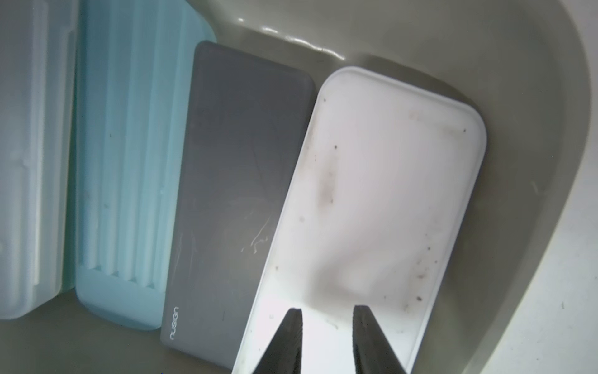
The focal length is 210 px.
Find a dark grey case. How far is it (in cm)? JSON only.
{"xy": [252, 98], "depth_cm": 11.4}
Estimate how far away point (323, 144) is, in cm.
10.2
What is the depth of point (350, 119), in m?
0.099
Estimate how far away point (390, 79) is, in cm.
9.4
